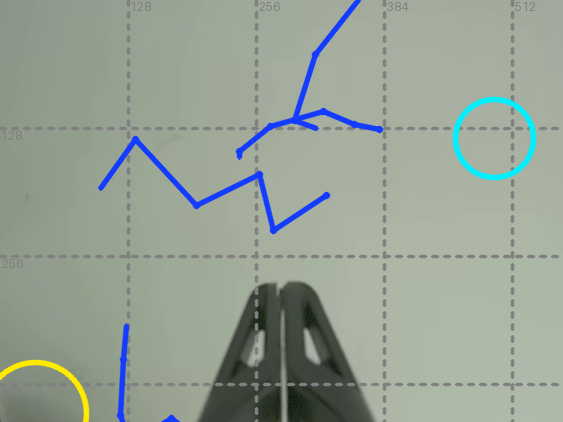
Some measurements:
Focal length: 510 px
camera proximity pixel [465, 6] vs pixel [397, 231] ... pixel [465, 6]
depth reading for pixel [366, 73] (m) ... 0.539
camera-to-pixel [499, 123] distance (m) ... 0.559
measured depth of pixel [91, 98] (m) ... 0.553
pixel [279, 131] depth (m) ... 0.566
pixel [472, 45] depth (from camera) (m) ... 0.526
